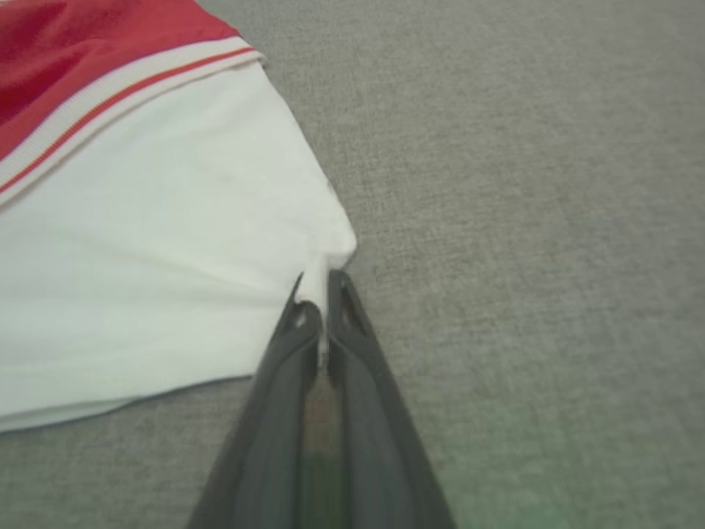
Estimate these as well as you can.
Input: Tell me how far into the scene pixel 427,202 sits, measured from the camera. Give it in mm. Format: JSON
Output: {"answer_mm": 107}
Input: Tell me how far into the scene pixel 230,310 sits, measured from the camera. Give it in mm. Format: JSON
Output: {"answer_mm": 92}
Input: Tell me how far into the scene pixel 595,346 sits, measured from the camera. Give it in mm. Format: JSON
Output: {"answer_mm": 87}
